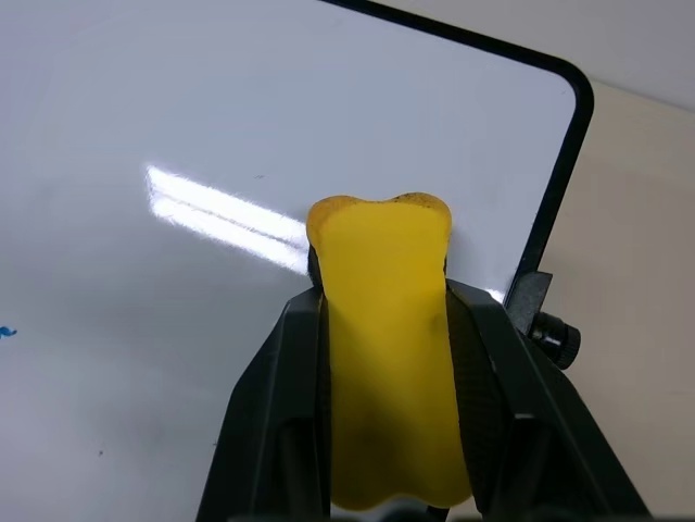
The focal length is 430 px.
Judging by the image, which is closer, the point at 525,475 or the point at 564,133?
the point at 525,475

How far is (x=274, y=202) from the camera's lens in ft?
0.405

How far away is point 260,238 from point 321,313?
0.144ft

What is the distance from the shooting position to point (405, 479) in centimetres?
8.7

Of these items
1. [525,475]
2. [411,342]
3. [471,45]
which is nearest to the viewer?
[525,475]

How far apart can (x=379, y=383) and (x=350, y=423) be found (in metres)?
0.010

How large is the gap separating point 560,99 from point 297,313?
0.101m

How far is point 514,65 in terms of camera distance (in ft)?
0.411

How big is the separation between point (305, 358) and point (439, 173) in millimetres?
72

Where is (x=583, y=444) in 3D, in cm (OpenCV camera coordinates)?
(3.4, 2.6, 6.0)

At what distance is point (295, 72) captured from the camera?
129 millimetres

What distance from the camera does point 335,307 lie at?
93mm

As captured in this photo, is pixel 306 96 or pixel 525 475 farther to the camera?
pixel 306 96

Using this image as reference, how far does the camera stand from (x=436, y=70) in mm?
126

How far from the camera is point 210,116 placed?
12.8 centimetres

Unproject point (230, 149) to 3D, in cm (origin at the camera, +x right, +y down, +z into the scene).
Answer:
(-3.3, -3.3, 12.6)

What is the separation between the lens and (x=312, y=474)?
0.214 ft

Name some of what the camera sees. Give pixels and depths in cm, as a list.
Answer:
- eraser (384, 337): 9.1 cm
